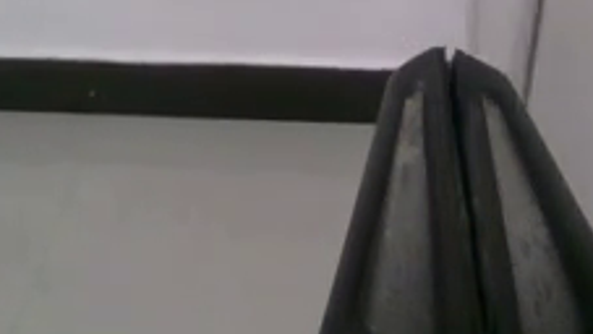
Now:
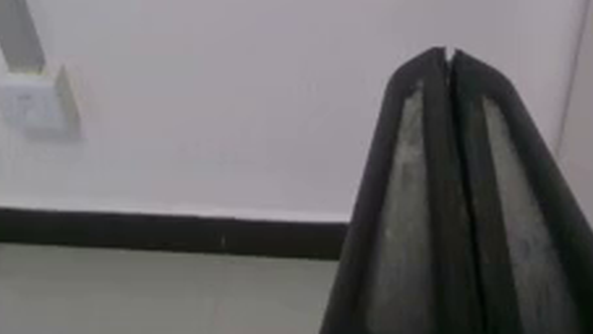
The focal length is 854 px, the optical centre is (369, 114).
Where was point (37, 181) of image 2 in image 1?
out of view
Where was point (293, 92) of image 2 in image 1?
out of view
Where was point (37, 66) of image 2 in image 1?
out of view
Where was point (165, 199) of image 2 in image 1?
[12, 39]
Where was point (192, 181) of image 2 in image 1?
[40, 11]
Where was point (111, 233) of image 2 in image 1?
out of view
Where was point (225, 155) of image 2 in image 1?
out of view
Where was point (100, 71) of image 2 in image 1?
out of view
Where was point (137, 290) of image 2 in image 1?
out of view
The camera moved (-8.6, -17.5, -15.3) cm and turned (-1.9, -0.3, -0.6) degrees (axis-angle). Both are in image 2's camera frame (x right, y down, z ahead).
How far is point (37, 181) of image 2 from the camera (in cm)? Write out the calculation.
In image 1: out of view, so can't triangulate
Depth: about 85.0 cm
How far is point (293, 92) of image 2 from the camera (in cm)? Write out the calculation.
In image 1: out of view, so can't triangulate
Depth: about 75.2 cm
